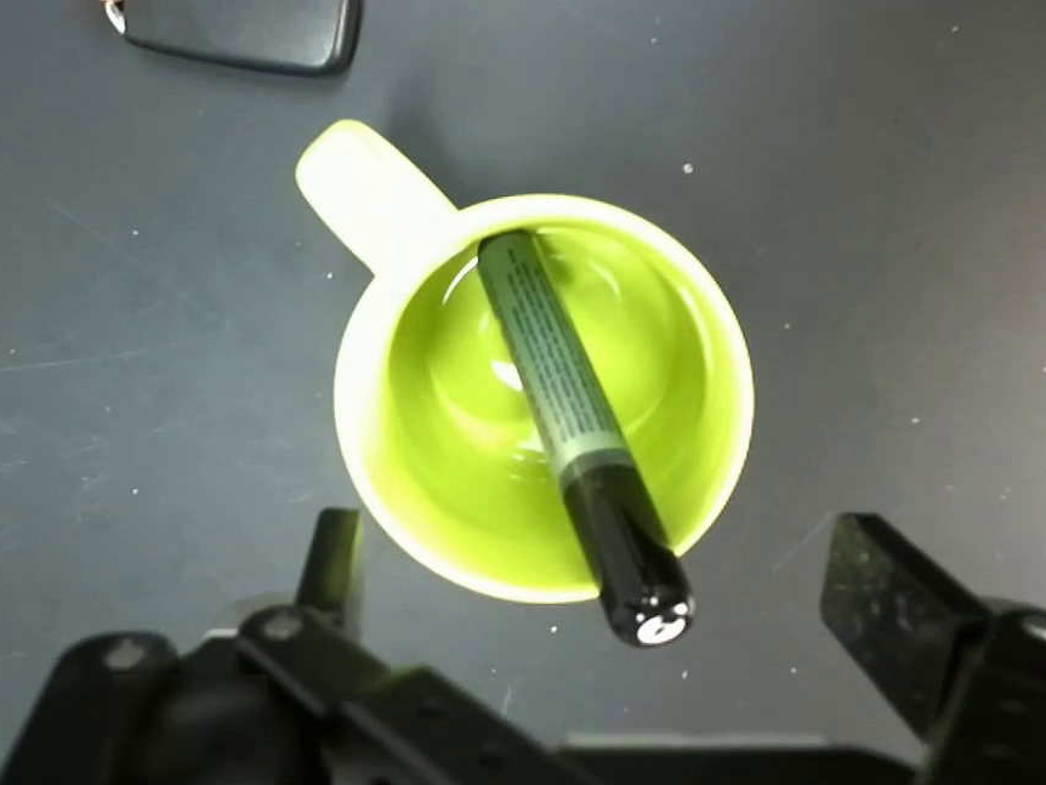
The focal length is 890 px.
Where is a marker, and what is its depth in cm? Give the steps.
Position in the image: (558, 377)
Endpoints: (547, 453), (619, 424)
Span in pixels = sqrt((619 - 547)^2 + (453 - 424)^2) = 78 px
Real span: about 1.6 cm
Distance from the camera = focal length * real span / span in pixels = 890 * 1.6 / 78 = 18.3 cm
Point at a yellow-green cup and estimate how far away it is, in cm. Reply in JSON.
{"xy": [376, 199], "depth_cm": 21.2}
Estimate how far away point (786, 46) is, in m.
0.244
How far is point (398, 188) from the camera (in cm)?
21.4
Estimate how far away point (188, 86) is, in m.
0.271
